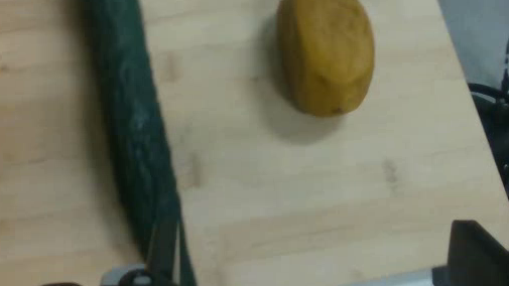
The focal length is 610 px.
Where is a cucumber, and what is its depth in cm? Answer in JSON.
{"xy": [122, 88], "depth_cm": 35.3}
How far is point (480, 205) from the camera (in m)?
0.40
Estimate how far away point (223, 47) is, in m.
0.42
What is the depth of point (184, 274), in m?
0.35
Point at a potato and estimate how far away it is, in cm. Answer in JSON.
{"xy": [326, 44], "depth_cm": 36.3}
